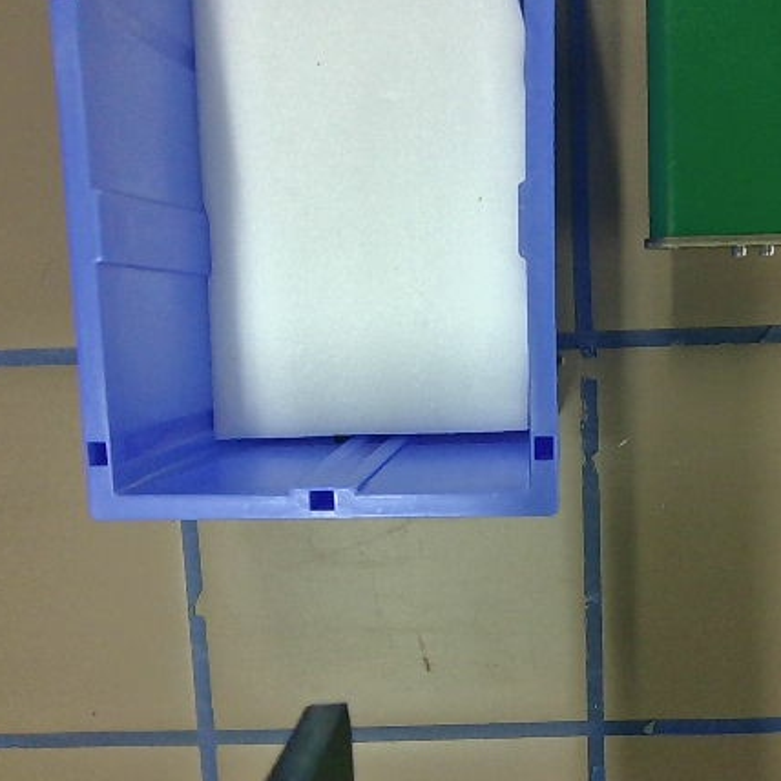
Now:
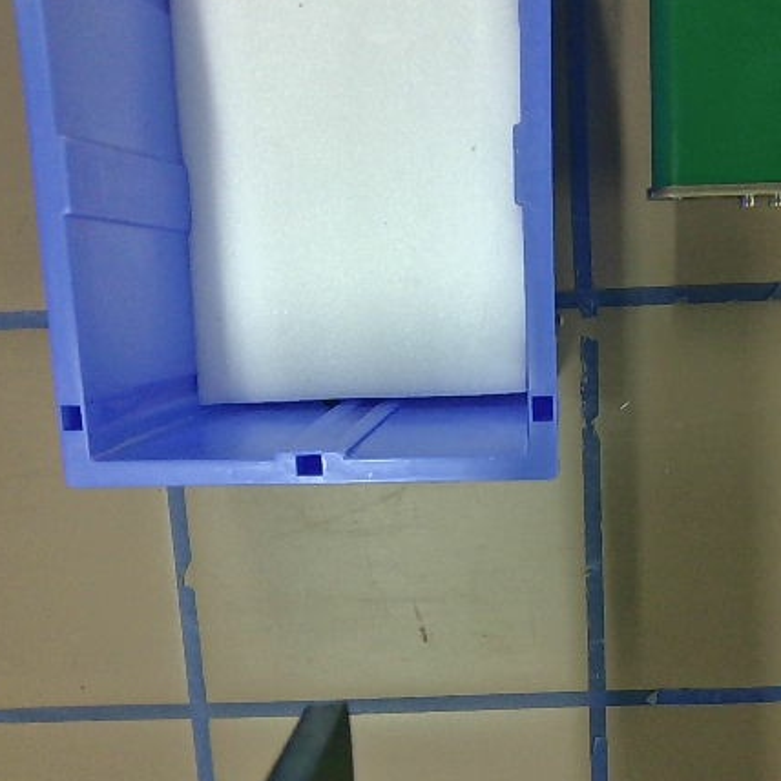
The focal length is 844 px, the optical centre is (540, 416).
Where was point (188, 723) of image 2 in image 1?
[196, 750]
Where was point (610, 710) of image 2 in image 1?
[608, 740]
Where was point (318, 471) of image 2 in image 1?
[330, 506]
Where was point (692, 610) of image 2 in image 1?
[688, 642]
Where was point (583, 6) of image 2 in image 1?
[584, 65]
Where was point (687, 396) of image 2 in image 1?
[683, 434]
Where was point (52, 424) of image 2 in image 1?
[77, 458]
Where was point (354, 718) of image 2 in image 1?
[357, 744]
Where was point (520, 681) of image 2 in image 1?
[521, 711]
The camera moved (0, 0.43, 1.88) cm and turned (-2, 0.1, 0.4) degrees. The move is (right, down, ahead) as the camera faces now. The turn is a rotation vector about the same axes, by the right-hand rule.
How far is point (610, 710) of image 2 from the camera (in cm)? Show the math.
Same point in image 1: (608, 740)
Lens distortion: small
With the camera's turn undone = (608, 740) rotated by (2, -0.1, -0.4) degrees = (608, 706)
Shift in y = 706 − 710 = -4 px, too small to triangulate
Depth ≈ 50.7 cm
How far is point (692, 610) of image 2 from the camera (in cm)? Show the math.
Same point in image 1: (688, 642)
Lens distortion: small
With the camera's turn undone = (688, 642) rotated by (2, -0.1, -0.4) degrees = (687, 610)
Shift in x = 687 − 692 = -5 px, too small to triangulate
Depth ≈ 49.4 cm
